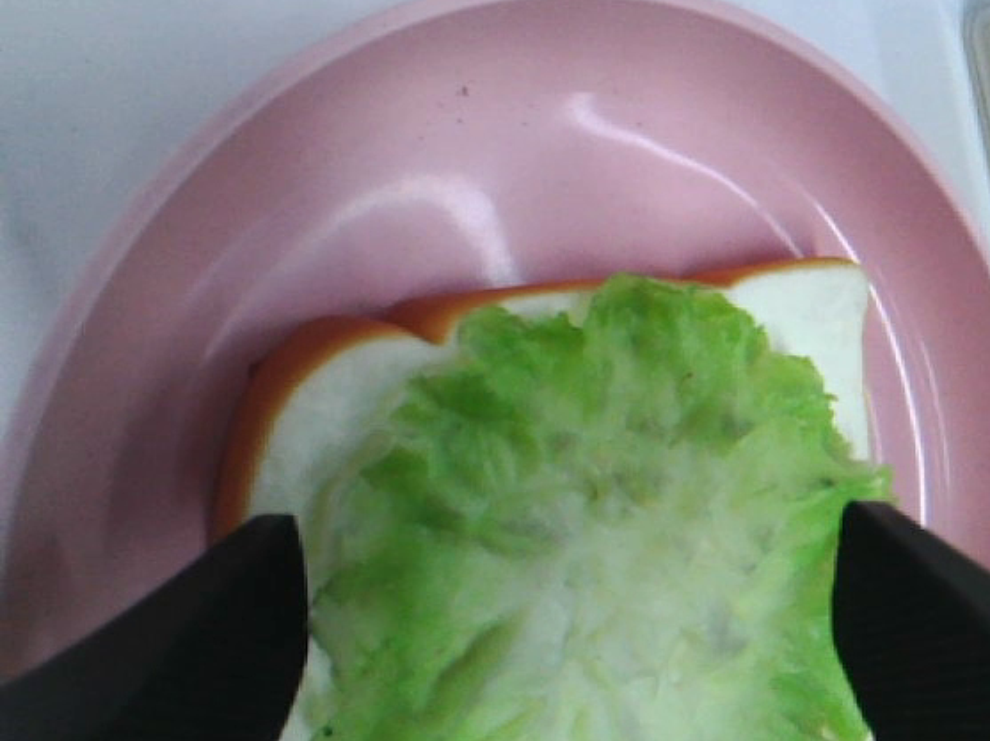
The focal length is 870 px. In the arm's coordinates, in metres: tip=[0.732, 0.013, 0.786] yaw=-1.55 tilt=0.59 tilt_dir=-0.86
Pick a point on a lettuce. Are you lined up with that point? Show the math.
Lettuce: pixel (587, 574)
Going straight down, the gripper lands at: (484, 529)
Gap right in the picture ≈ 0.020 m
Gap up in the picture ≈ -0.010 m
Picture right, in the arm's axes = (cos(yaw), sin(yaw)) = (cos(-1.55), sin(-1.55)) = (0.021, -1.000)
Picture up, in the arm's axes = (-sin(yaw), cos(yaw)) = (1.000, 0.021)
Move = gap right * picture right + gap up * picture up = 0.020 * (0.021, -1.000) + (-0.010) * (1.000, 0.021) = (-0.010, -0.020) m
New position = tip + move = (0.732, 0.013) + (-0.010, -0.020) = (0.722, -0.007) m
Distance to move = sqrt((-0.010)^2 + (-0.020)^2) = 0.022 m
Lined up (within 0.02 m)? 0.022 >= 0.02, so no
